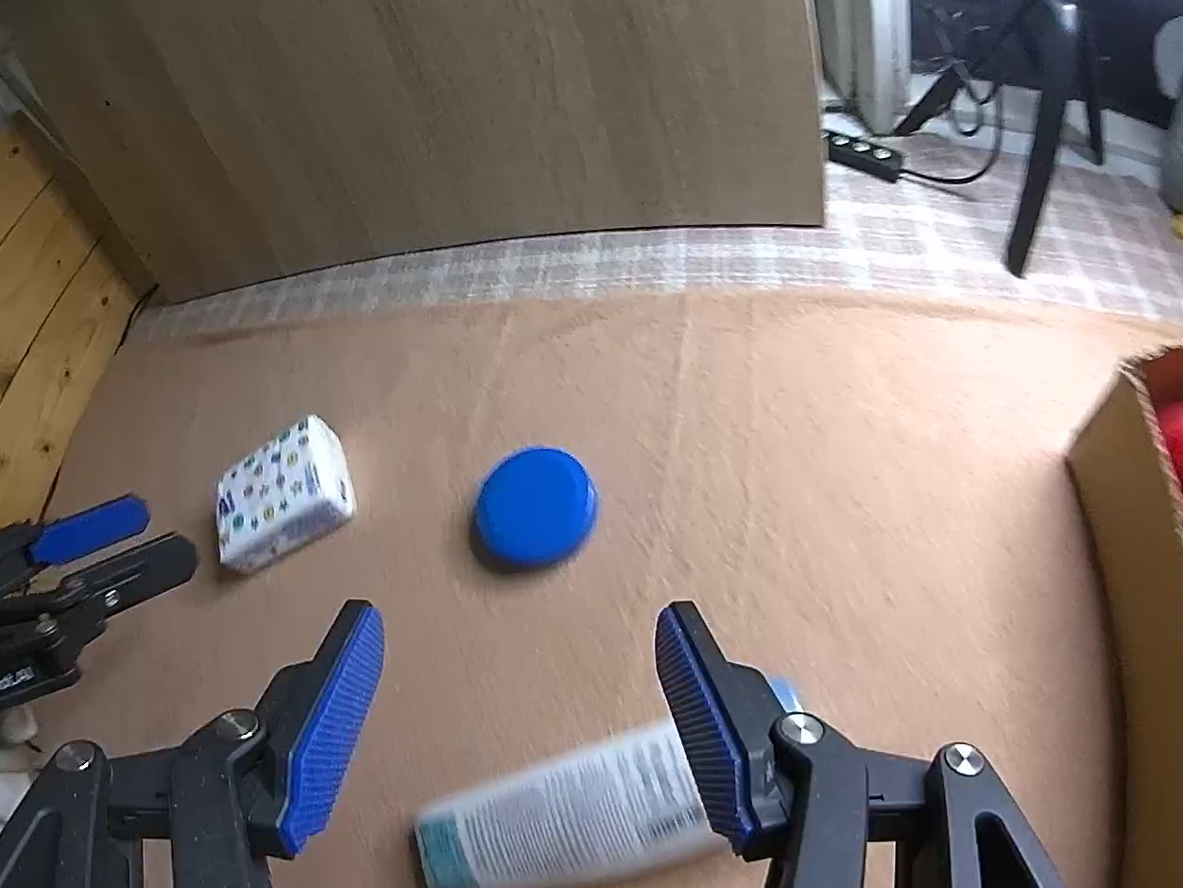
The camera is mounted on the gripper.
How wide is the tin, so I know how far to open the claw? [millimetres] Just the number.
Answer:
53
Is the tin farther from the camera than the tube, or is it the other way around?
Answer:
tin
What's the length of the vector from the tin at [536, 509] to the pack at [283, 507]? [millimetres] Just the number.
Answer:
123
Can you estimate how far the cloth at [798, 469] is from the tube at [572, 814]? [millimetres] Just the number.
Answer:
154
